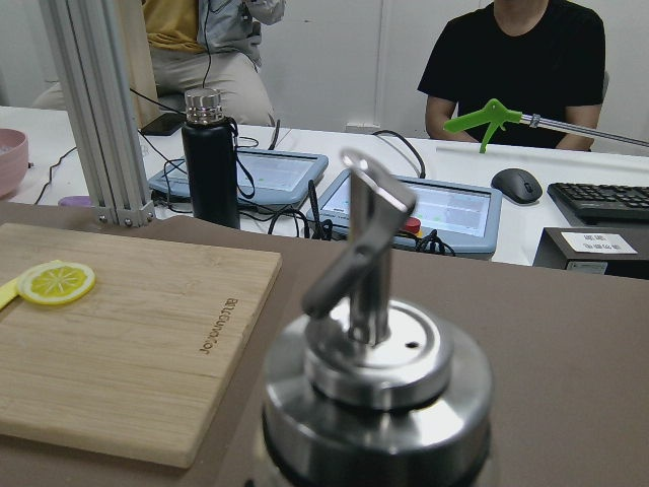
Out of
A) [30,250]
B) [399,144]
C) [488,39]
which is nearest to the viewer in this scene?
[30,250]

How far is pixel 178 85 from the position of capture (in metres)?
1.474

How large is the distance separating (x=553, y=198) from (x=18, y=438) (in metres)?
0.872

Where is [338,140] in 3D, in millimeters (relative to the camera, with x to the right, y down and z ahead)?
(30, -246, 1137)

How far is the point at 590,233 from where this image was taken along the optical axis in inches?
25.22

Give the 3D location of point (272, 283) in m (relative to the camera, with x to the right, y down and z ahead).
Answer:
(-0.053, 0.041, 0.465)

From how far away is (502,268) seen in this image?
1.650 ft

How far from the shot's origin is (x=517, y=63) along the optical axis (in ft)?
4.228

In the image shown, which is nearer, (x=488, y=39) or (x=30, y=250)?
(x=30, y=250)

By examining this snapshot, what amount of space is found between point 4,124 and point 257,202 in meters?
0.897

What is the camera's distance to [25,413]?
321mm

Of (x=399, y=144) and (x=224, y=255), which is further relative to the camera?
(x=399, y=144)

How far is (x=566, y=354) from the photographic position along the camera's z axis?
397 mm

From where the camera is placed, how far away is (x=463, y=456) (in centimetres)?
16.9

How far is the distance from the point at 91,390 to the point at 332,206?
50.5cm

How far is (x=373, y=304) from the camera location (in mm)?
169

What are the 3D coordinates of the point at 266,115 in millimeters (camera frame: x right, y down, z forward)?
(-163, -347, 1283)

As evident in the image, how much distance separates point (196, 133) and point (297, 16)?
1.798m

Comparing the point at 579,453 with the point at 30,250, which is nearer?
the point at 579,453

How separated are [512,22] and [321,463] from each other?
1.379 m

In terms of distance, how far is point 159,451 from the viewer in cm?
30.2

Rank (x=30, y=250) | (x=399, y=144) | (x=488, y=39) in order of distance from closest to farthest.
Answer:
1. (x=30, y=250)
2. (x=399, y=144)
3. (x=488, y=39)

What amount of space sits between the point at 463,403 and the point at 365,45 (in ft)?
7.419
